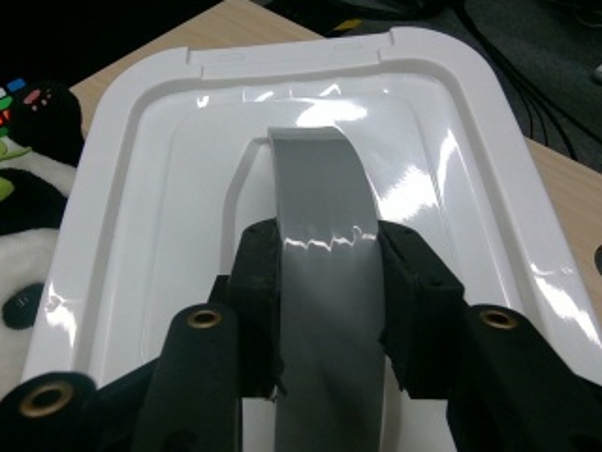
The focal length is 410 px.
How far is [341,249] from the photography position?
0.321ft

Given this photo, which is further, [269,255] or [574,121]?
[574,121]

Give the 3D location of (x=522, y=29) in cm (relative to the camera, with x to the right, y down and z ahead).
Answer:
(85.0, -75.7, 158.6)

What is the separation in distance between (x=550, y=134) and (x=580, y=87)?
28.1 cm

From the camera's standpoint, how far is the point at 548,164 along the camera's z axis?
15.38 inches

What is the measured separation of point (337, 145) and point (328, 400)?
0.271 feet

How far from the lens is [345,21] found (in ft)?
5.379

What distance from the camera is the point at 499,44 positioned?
1533 millimetres

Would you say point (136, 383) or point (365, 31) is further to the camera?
point (365, 31)

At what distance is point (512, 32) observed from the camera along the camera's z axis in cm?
157.1

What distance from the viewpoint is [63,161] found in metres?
0.290

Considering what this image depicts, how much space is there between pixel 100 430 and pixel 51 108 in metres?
0.271

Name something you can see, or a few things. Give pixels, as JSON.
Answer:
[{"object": "lid", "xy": [175, 189]}]

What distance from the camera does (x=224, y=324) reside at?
7.0 cm

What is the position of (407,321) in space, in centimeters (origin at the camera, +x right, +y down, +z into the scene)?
(2.1, 1.9, 8.1)

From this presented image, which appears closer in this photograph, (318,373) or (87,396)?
(87,396)

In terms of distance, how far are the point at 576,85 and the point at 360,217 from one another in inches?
65.30

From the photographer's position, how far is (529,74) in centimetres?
143.8
